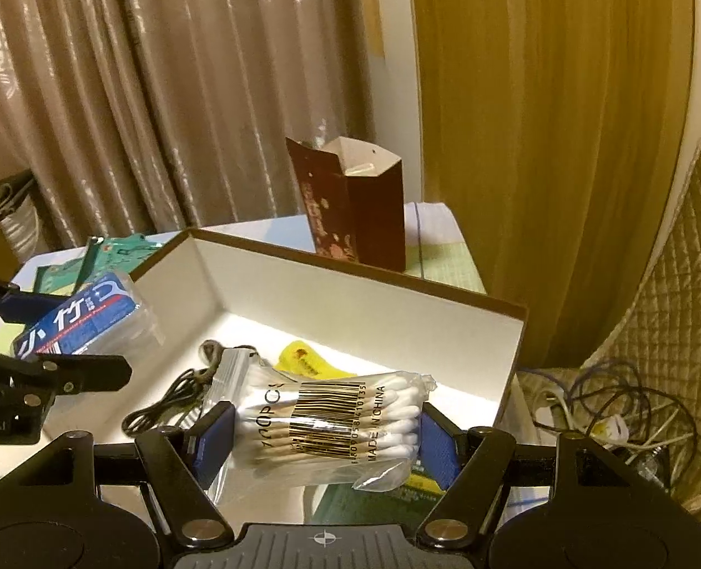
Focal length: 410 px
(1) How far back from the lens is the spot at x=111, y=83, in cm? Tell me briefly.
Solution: Somewhere near 113.1cm.
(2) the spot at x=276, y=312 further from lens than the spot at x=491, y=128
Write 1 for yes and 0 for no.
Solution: 0
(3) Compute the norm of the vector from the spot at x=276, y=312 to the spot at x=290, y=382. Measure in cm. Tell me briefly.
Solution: Estimated: 29.5cm.
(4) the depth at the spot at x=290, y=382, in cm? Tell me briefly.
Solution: That's 13.6cm.
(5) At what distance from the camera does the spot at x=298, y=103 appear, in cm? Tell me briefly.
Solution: The depth is 129.7cm.
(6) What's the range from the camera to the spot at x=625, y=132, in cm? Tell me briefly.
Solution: Looks like 57.8cm.
